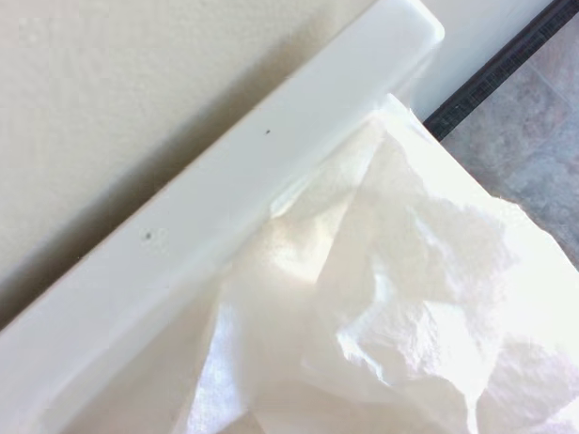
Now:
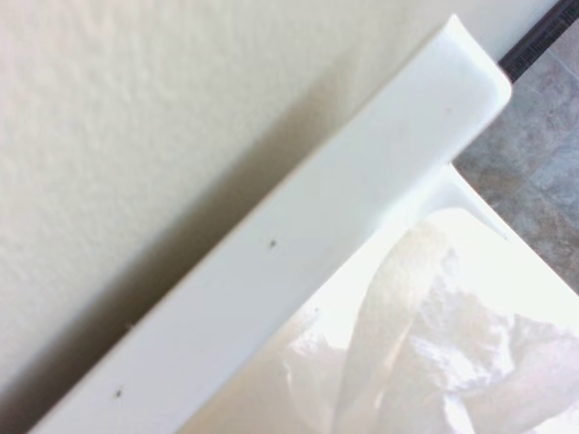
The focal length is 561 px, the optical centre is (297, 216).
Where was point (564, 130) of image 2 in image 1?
[540, 137]
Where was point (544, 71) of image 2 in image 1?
[522, 81]
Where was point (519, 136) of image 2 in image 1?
[496, 142]
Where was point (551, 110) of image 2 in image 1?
[527, 118]
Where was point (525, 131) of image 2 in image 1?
[502, 138]
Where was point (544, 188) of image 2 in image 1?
[518, 191]
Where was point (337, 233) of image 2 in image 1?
[313, 131]
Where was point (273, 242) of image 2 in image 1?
[267, 135]
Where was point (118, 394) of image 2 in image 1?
[152, 237]
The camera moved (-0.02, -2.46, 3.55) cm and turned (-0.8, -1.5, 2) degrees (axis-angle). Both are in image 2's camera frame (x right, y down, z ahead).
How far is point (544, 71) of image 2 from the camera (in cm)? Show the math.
Match in image 1: (522, 81)
Lens distortion: small
Without the rotation = (522, 81) rotated by (0.8, 1.5, -2) degrees = (535, 63)
Parallax in x = 535 - 544 = -9 px, too small to triangulate
Depth by eye ~ 104.4 cm
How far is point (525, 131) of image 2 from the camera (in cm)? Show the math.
Match in image 1: (502, 138)
Lens distortion: small
Without the rotation = (502, 138) rotated by (0.8, 1.5, -2) degrees = (516, 122)
Parallax in x = 516 - 525 = -9 px, too small to triangulate
Depth by eye ~ 103.2 cm
